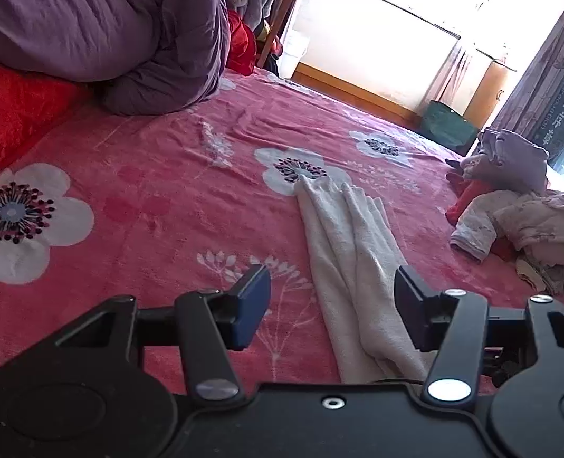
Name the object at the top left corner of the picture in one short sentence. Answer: It looks like a purple-grey pillow or cushion.
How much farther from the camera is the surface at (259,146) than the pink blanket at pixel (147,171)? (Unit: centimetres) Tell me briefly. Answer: The surface at (259,146) sits 22.3 cm further back.
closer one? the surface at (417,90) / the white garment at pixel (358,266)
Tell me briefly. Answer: The white garment at pixel (358,266) is closest.
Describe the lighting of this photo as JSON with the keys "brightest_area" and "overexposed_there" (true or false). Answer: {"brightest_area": "top right", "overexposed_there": true}
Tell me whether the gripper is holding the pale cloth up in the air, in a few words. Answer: No, it's lying flat.
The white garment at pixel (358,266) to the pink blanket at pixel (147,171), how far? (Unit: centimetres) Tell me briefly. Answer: Best guess: 36.4 cm.
